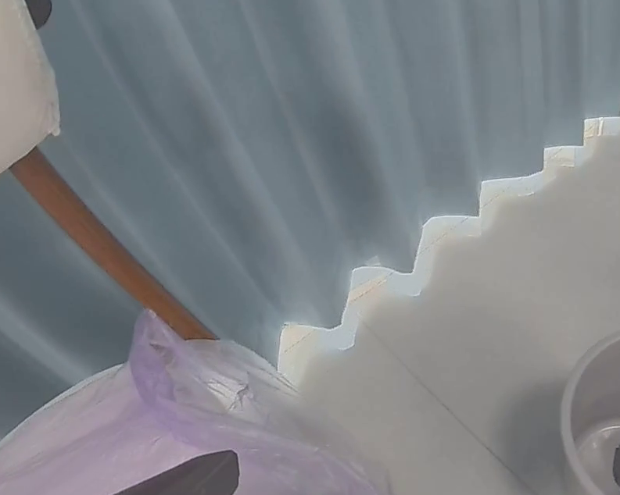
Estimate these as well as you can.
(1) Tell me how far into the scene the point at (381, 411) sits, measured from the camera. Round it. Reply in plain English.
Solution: The z-distance from the camera to the point at (381, 411) is 68 cm.
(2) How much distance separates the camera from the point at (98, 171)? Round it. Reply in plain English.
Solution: The depth at the point at (98, 171) is 49 cm.
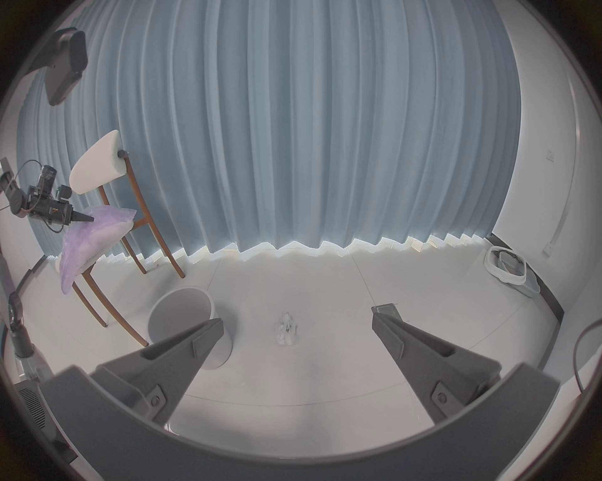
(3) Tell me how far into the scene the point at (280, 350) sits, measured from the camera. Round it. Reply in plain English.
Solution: The z-distance from the camera to the point at (280, 350) is 52 cm.
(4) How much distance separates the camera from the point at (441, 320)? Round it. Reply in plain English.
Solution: The depth at the point at (441, 320) is 54 cm.
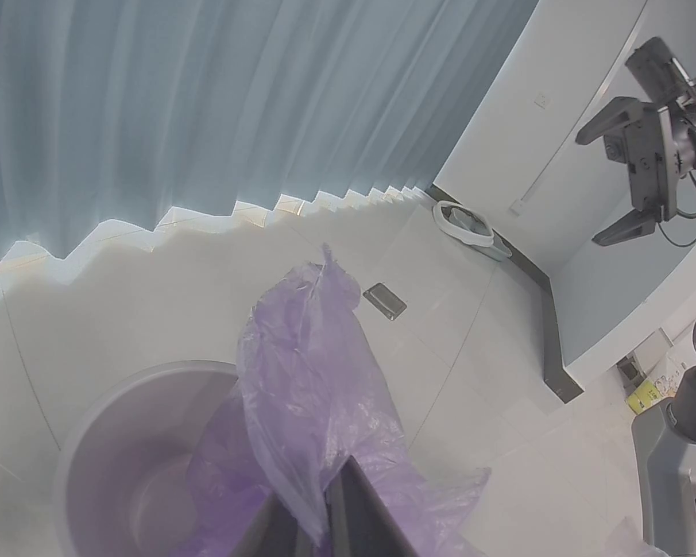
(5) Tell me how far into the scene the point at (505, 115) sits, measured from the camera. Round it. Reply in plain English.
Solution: The z-distance from the camera to the point at (505, 115) is 174 cm.
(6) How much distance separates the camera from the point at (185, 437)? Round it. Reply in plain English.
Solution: The depth at the point at (185, 437) is 30 cm.
